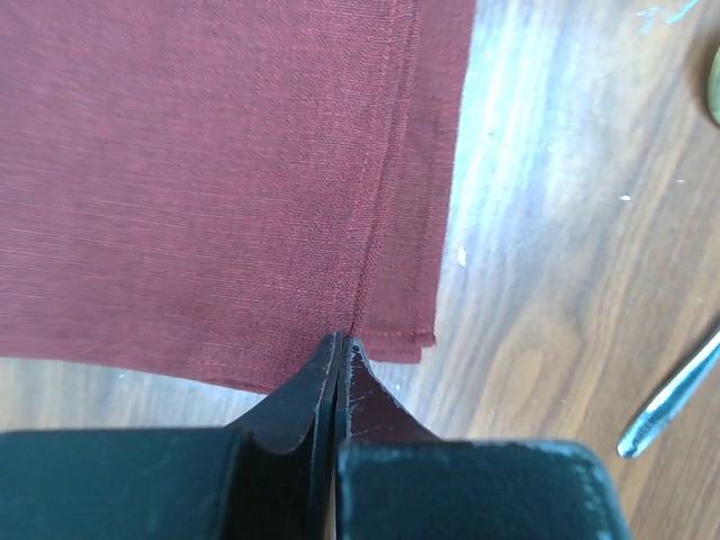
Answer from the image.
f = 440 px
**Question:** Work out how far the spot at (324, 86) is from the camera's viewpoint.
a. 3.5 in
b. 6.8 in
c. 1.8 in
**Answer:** b.

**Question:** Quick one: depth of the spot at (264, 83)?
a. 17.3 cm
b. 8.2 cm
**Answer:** a.

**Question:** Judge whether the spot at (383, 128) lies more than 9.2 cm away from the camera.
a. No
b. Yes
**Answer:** b.

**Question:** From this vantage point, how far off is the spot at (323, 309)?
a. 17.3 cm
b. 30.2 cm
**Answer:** a.

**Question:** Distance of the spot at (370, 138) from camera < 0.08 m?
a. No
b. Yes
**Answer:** a.

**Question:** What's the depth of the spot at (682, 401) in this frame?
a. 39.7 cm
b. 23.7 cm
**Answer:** b.

